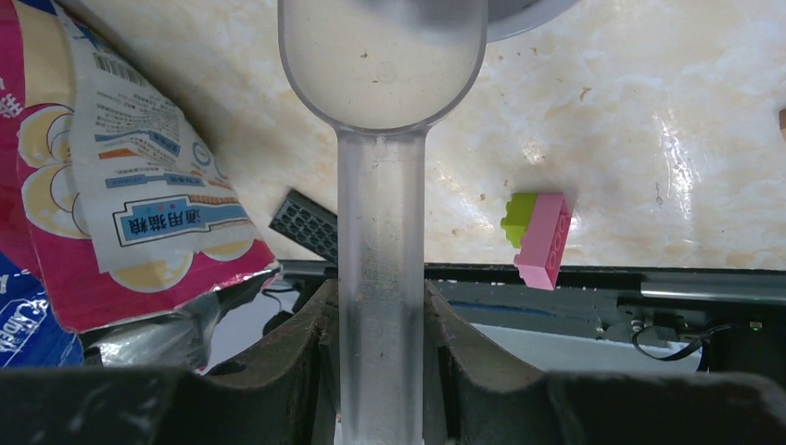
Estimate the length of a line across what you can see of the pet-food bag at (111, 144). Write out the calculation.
Real size: about 15.1 cm
Edges: (17, 184), (183, 114)
Apparent size = sqrt((183 - 17)^2 + (184 - 114)^2) = 180 px
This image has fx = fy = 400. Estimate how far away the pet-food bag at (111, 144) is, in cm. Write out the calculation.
Distance from the camera = focal length * real size / apparent size = 400 * 15.1 / 180 = 33.6 cm
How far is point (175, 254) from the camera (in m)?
0.31
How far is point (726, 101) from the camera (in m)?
0.19
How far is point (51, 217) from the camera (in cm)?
27.2
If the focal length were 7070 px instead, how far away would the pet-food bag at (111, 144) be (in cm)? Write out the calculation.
Distance from the camera = focal length * real size / apparent size = 7070 * 15.1 / 180 = 593.1 cm
